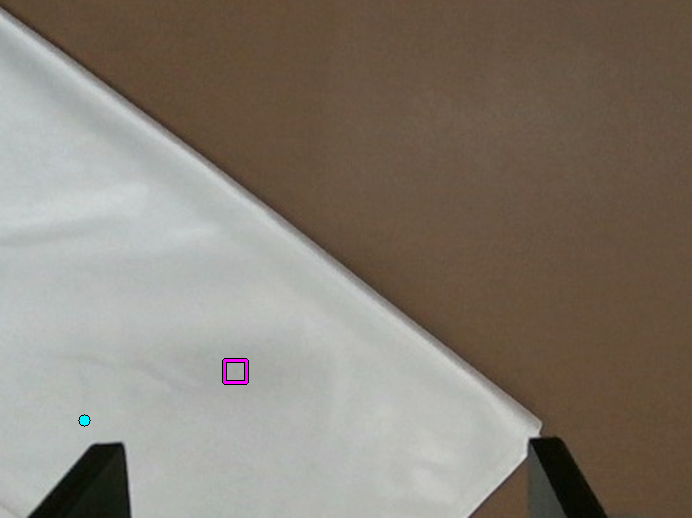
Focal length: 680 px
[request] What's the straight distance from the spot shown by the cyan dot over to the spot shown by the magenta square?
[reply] 0.133 m
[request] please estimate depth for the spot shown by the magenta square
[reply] 0.578 m
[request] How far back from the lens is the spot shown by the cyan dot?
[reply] 0.588 m
